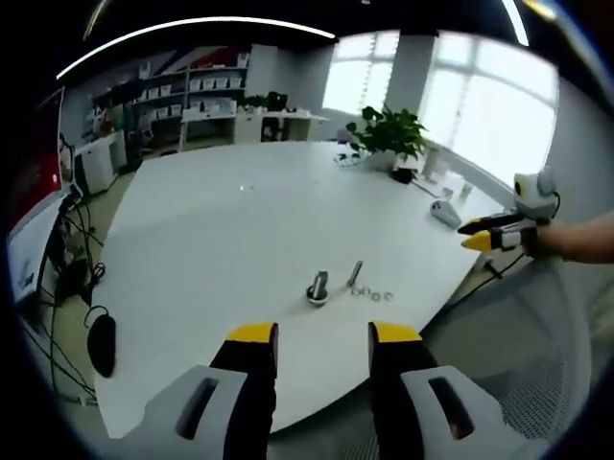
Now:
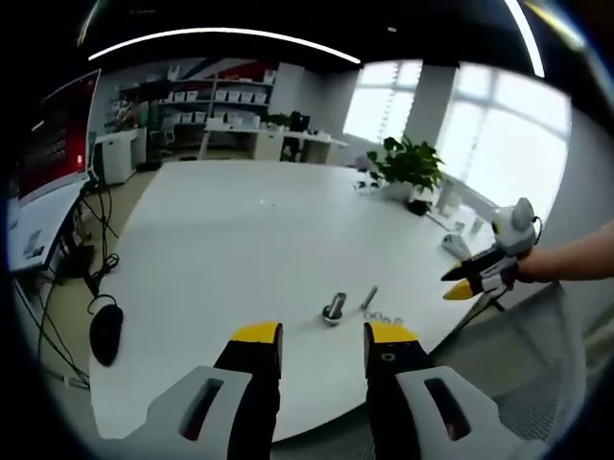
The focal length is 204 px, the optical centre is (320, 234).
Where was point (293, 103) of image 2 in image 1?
[269, 84]
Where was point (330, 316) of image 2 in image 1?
[315, 297]
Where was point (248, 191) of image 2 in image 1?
[227, 177]
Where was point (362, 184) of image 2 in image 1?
[342, 156]
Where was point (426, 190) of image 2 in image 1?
[410, 157]
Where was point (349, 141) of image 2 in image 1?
[329, 115]
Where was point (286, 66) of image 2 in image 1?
[259, 48]
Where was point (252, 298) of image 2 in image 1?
[236, 287]
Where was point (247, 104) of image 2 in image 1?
[223, 90]
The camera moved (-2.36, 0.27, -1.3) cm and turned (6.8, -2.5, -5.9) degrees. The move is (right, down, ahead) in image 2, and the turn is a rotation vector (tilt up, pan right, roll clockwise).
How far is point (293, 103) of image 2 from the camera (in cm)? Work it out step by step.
In image 1: (269, 84)
Lens distortion: too large to triangulate
Depth by eye ≈ 442.9 cm
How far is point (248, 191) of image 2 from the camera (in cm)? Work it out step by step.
In image 1: (227, 177)
Lens distortion: too large to triangulate
Depth by eye ≈ 70.8 cm
